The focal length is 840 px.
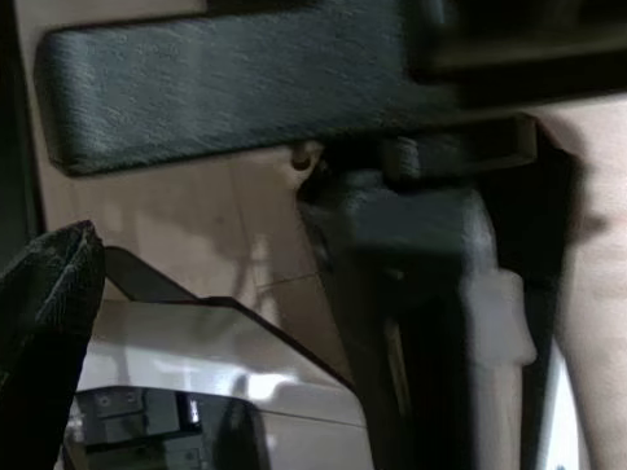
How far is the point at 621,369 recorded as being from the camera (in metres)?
0.243

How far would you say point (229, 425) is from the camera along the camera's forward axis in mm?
795

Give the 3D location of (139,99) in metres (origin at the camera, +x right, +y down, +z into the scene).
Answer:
(-0.026, -0.020, 0.127)

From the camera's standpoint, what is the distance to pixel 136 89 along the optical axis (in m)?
0.127

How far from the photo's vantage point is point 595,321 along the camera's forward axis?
0.250m

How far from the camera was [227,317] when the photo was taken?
823 millimetres

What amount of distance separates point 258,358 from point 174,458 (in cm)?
13.4

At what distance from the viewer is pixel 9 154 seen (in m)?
0.485

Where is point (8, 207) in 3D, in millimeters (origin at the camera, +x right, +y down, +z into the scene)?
(-170, -15, 475)

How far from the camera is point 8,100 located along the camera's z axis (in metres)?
0.496

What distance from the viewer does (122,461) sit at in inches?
32.43

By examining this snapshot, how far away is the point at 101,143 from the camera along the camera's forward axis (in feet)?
0.417

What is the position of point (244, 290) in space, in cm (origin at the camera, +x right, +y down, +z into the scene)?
(-9.0, 7.5, 112.0)
